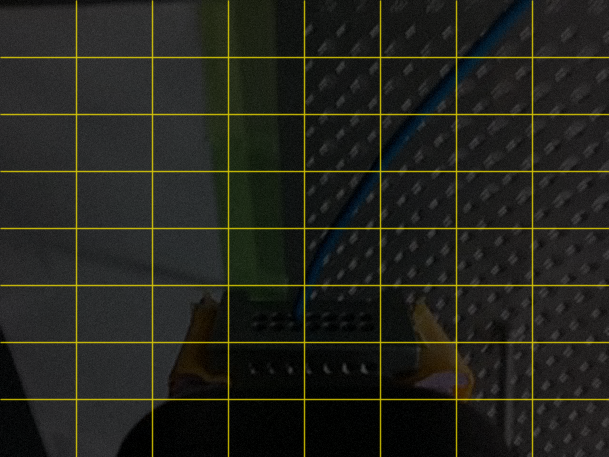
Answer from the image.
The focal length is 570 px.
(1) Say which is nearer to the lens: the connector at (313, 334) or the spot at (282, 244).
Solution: The connector at (313, 334).
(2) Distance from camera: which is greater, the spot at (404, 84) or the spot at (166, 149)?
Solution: The spot at (166, 149).
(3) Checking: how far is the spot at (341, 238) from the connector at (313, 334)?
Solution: Approximately 26.8 cm.
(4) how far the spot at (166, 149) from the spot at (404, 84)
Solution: Approximately 17.2 cm.
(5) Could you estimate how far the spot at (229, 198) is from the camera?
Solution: Approximately 40.1 cm.
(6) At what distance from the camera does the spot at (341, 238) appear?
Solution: Approximately 38.4 cm.
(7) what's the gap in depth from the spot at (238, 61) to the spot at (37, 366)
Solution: Approximately 20.7 cm.
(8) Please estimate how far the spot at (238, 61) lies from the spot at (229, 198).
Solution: Approximately 9.3 cm.
